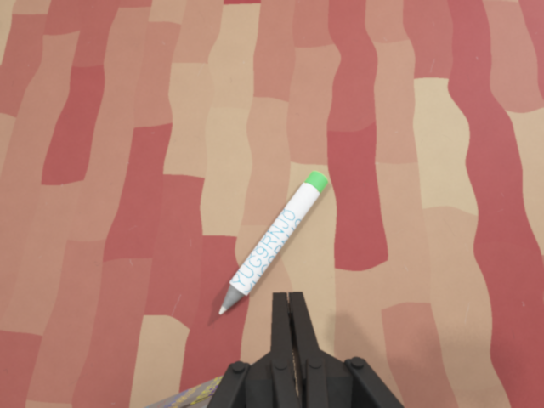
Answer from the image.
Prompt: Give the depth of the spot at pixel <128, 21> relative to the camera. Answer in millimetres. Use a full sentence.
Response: Looking through the camera, the spot at pixel <128, 21> is about 354 millimeters away.

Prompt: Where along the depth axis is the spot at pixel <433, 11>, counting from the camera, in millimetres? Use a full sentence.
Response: The camera is separated from the spot at pixel <433, 11> by 336 millimeters.

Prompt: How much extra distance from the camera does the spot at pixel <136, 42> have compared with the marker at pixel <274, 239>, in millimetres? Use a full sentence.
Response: The spot at pixel <136, 42> is more remote from the camera than the marker at pixel <274, 239> by 87 millimeters.

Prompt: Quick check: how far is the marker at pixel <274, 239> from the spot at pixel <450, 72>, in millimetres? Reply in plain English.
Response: Straight-line distance, the marker at pixel <274, 239> to the spot at pixel <450, 72>: 236 millimeters.

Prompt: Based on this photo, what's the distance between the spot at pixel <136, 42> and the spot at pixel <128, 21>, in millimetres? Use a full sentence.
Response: In the real scene, the spot at pixel <136, 42> and the spot at pixel <128, 21> are separated by 30 millimeters, point to point.

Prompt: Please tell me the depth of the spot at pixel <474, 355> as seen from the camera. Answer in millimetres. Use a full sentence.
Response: Relative to the camera, the spot at pixel <474, 355> sits at a depth of 243 millimeters.

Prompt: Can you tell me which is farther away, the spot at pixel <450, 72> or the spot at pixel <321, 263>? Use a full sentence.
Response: In terms of distance to the camera, between the spot at pixel <450, 72> and the spot at pixel <321, 263> the larger belongs to the spot at pixel <450, 72>.

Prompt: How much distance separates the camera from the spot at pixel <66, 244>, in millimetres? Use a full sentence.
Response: The scene depth at the spot at pixel <66, 244> is 285 millimeters.

